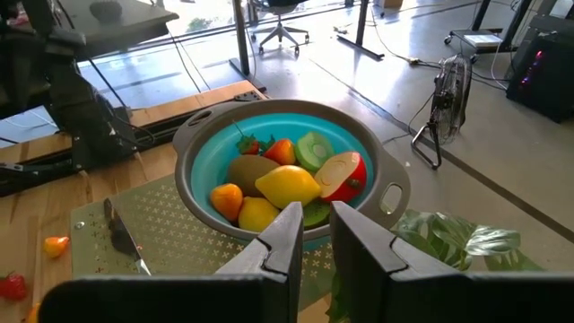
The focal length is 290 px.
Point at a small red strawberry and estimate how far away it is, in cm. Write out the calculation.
Pixel: (13, 283)
Opposite edges: (13, 273), (13, 300)
Size in the image = 300 - 273 = 27 px
Real size ≈ 3.6 cm
Depth = focal length · real size / size in the image = 290 · 3.6 / 27 = 38.7 cm
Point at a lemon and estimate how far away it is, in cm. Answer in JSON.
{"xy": [257, 213], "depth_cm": 27.5}
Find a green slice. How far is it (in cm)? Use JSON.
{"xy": [314, 148], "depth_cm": 32.8}
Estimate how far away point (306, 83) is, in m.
2.681
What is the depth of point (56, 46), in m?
0.340
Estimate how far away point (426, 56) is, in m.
3.077
